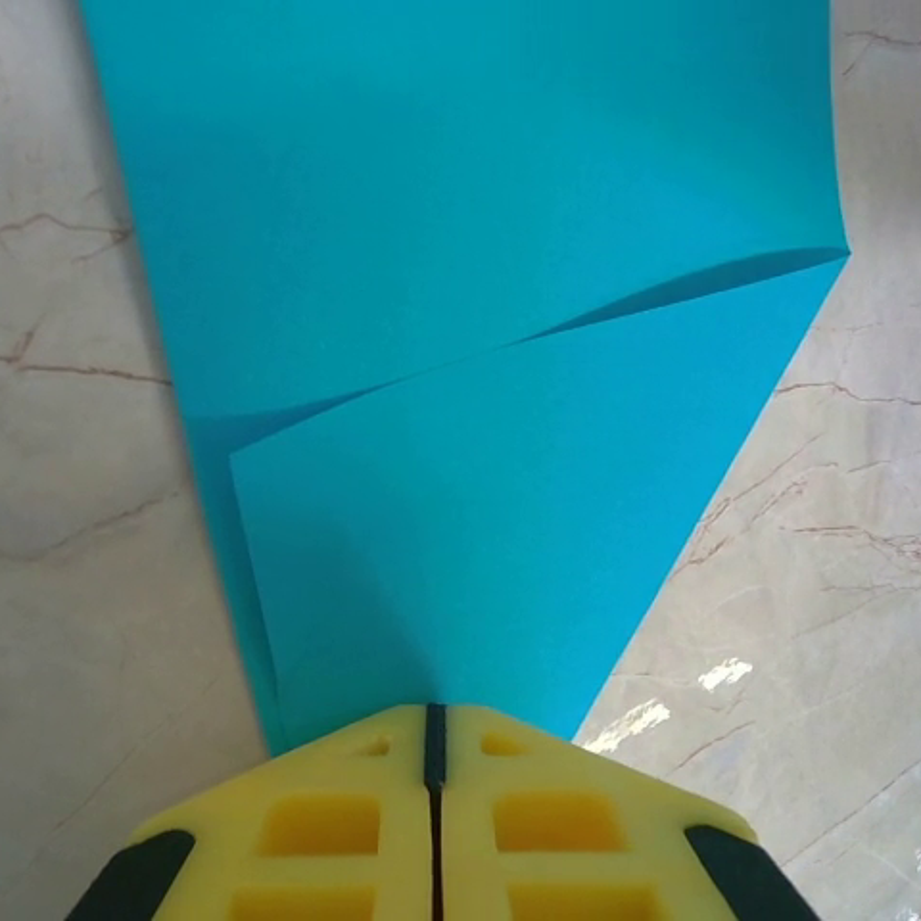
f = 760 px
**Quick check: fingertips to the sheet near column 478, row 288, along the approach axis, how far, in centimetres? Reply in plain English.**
Only counting the approach direction, the sheet near column 478, row 288 is forward of the fingertip plane by 1.6 cm.

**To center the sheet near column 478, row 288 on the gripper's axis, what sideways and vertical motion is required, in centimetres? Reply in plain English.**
Lining the jaws up with the sheet near column 478, row 288 requires a translation of 0.5 cm right and 5.3 cm up.

